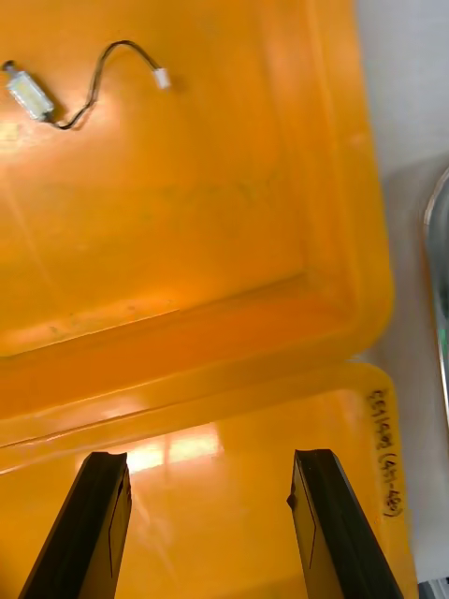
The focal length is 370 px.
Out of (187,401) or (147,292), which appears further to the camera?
(147,292)

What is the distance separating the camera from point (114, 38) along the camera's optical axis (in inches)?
6.95

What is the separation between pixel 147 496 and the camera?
27.5 cm

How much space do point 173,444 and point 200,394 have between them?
11.0 centimetres

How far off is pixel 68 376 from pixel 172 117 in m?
0.145

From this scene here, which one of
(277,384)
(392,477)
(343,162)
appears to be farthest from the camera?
(392,477)

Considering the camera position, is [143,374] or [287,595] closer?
[143,374]

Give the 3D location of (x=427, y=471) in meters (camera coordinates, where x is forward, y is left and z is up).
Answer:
(0.274, -0.159, -0.136)

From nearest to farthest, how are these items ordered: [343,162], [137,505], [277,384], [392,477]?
[343,162]
[277,384]
[392,477]
[137,505]

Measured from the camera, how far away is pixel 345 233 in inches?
5.88

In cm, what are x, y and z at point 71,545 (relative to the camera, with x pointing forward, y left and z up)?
(7.1, 2.8, -4.9)

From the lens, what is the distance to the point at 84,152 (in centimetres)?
19.3

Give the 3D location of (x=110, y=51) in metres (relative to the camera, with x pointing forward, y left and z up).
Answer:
(0.178, 0.051, 0.117)

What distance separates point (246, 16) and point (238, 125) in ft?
0.161

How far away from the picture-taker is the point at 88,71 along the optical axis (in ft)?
0.593

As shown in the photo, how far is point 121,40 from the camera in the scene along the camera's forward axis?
0.580ft

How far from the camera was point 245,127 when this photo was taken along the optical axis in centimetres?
19.2

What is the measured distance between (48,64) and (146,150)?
0.061m

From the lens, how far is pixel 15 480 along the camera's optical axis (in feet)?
0.870

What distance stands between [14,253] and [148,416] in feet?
0.403

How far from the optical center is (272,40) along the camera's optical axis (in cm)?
17.3

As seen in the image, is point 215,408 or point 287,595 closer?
point 215,408

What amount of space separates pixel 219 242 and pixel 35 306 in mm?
118
